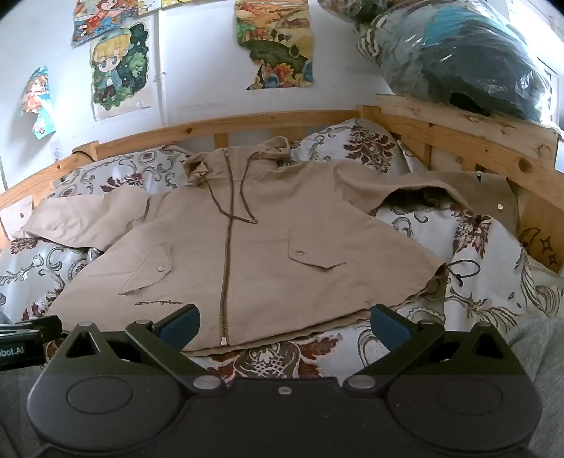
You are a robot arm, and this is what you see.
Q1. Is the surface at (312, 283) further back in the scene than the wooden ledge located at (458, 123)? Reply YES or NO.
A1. NO

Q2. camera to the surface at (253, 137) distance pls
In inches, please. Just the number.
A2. 33.6

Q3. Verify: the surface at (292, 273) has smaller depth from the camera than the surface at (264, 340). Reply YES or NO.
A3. NO

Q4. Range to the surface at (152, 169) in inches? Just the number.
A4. 28.3

